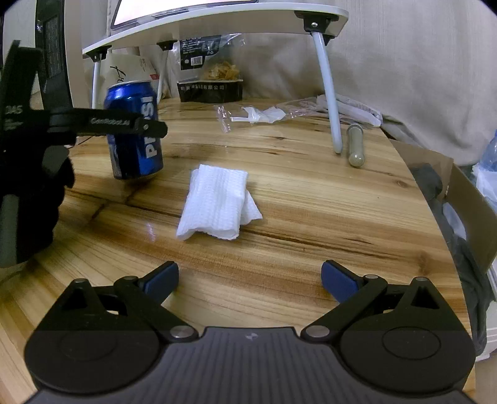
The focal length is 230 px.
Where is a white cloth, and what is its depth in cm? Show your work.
Position in the image: (220, 204)
Edge pixels: (186, 201), (259, 212)
Size in the image = sqrt((259 - 186)**2 + (212 - 201)**2) = 74 px
Actual size ~ 6.5 cm
Depth = focal length * actual size / size in the image = 230 * 6.5 / 74 = 20.2 cm
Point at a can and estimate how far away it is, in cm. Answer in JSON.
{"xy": [135, 156], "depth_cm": 21.5}
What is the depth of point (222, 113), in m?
0.390
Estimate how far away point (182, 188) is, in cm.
24.4
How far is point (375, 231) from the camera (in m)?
0.188
